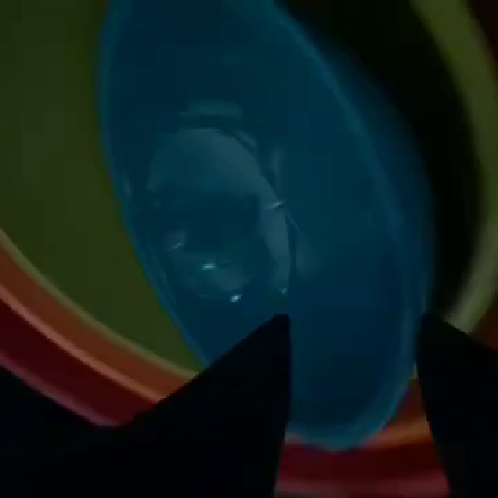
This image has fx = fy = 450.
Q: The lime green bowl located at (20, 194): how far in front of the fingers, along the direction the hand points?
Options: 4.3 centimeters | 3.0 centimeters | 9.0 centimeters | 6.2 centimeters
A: 6.2 centimeters
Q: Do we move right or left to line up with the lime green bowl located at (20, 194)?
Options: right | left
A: left
